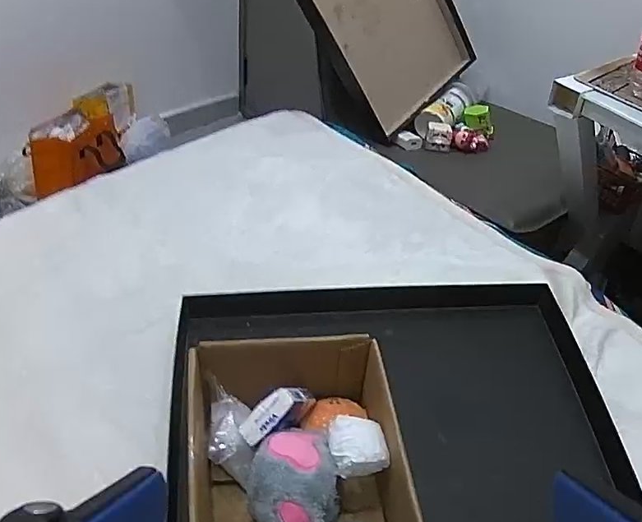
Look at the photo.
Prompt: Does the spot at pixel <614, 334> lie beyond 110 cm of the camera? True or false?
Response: False

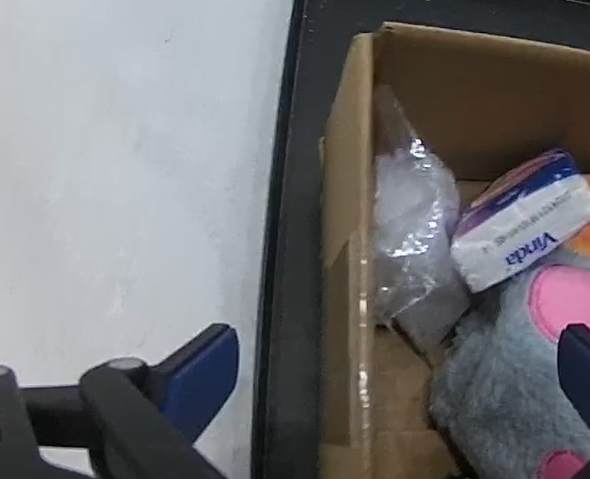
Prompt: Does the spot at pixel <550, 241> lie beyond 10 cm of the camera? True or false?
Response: True

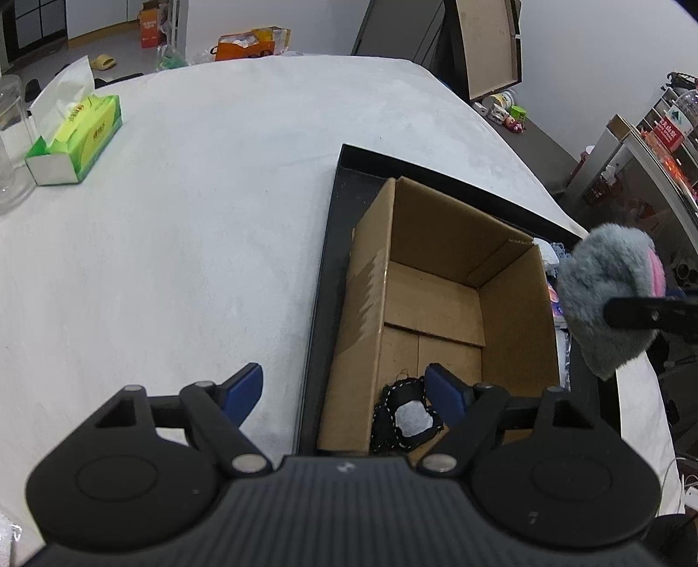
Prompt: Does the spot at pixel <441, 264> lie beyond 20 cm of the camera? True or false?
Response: True

